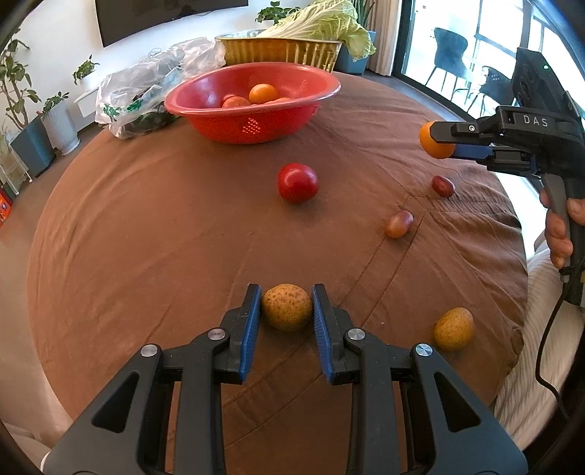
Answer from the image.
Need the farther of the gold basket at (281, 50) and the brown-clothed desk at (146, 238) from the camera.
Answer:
the gold basket
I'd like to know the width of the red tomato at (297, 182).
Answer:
3 centimetres
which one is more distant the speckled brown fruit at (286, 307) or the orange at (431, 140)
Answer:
the orange
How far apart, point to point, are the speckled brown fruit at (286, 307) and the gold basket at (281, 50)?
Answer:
34 centimetres
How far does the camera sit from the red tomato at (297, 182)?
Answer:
16 centimetres
